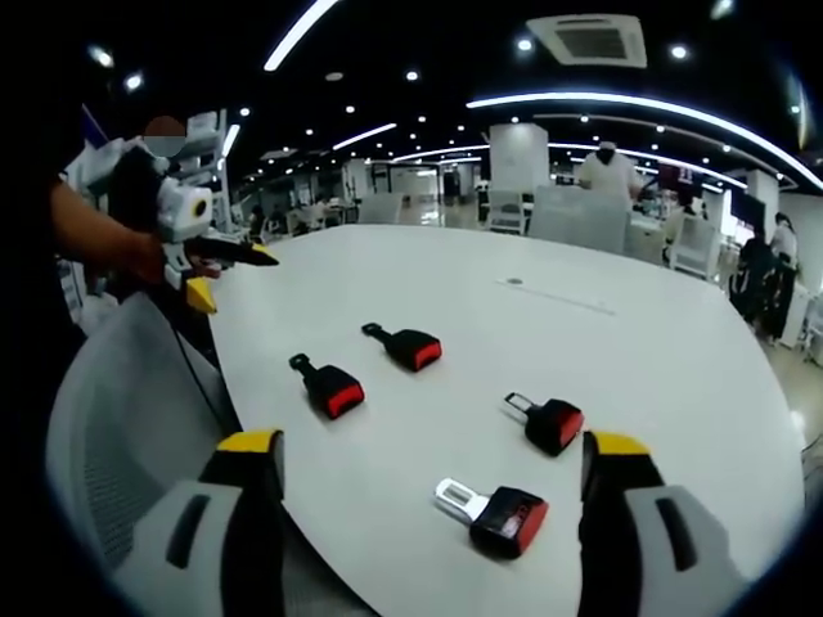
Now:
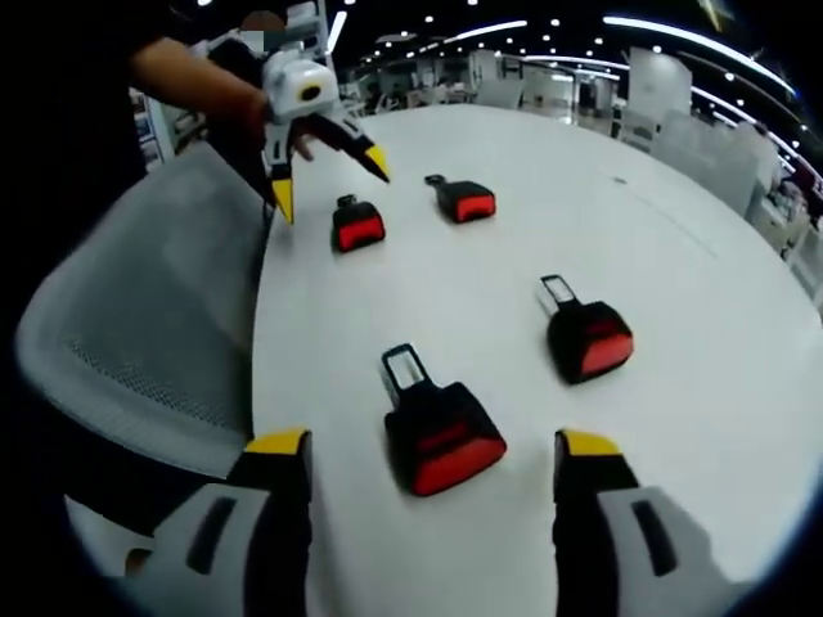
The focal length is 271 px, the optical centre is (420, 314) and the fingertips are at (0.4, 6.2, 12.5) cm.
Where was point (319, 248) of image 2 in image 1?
[302, 417]
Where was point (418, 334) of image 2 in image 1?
[438, 466]
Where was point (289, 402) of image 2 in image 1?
[372, 556]
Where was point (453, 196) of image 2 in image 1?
[407, 350]
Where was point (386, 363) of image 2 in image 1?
[439, 497]
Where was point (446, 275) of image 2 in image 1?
[432, 418]
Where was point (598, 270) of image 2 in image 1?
[535, 373]
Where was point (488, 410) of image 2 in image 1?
[527, 492]
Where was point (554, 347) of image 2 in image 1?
[535, 440]
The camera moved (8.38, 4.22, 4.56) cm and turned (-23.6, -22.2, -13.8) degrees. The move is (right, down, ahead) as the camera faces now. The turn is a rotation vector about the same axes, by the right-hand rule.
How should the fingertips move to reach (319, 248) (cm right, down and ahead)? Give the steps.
Match in image 1: (302, 417)
Lens distortion: too large to triangulate
Estimated depth ≈ 27.6 cm
Right of the camera ≈ -11.1 cm
Down from the camera ≈ -7.2 cm
Offset = (right, down, depth) - fingertips = (-11.1, -7.2, 27.6) - (0.4, 6.2, 12.5) = (-11.5, -13.4, 15.1) cm
Between the fingers? no
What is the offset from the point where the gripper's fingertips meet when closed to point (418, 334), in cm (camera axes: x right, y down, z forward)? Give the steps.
Match in image 1: (438, 466)
Lens distortion: large, but it mostly cancels out here
With the camera's turn undone = (438, 466) rotated by (23.6, 22.2, 13.8) degrees = (519, 359)
Parallax in x = 519 - 418 = 101 px
Pixels from centre = 519 - 420 = 99 px
Depth = (focal length * move right - pixels from centre * move ahead) / parallax = (271 * 8.38 - 99 * 4.56) / 101 = (2270.98 - 451.44) / 101 = 1819.54 / 101 = 18.0 cm
Right of the camera = (x - centre x) * depth / focal length = (418 - 420) * 18.0 / 271 = -0.1 cm
Down from the camera = (y - centre y) * depth / focal length = (334 - 314) * 18.0 / 271 = 1.3 cm
Offset = (right, down, depth) - fingertips = (-0.1, 1.3, 18.0) - (0.4, 6.2, 12.5) = (-0.5, -4.9, 5.5) cm
Between the fingers? no
